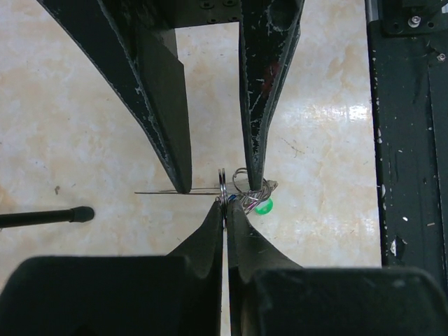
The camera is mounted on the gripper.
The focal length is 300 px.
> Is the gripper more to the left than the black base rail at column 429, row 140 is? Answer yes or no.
yes
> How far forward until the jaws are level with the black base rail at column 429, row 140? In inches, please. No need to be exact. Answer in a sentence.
In the gripper's forward direction, the gap from the tips to the black base rail at column 429, row 140 measures 7 inches.
